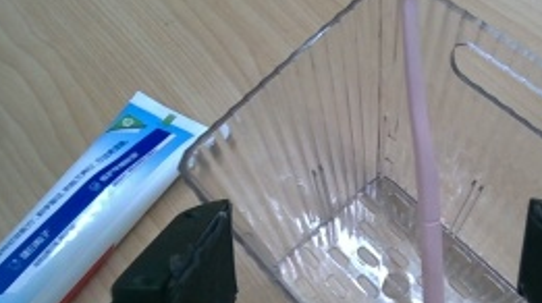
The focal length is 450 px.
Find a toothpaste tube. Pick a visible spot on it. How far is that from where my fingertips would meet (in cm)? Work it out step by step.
Where the fingertips would meet: at (375, 229), depth: about 11.2 cm
Toothpaste tube: at (28, 281), depth: about 19.5 cm
Ahead = object depth - fingertip depth = 19.5 - 11.2 = 8.3 cm
Right of the fingertips: about -14.5 cm
Down from the fingertips: about 2.8 cm
Straight-line distance = sqrt(ahead^2 + right^2 + down^2) = sqrt(8.3^2 + (-14.5)^2 + 2.8^2) = 16.9 cm
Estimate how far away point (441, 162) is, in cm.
18.7
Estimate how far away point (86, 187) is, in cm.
21.7
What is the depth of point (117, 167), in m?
0.226
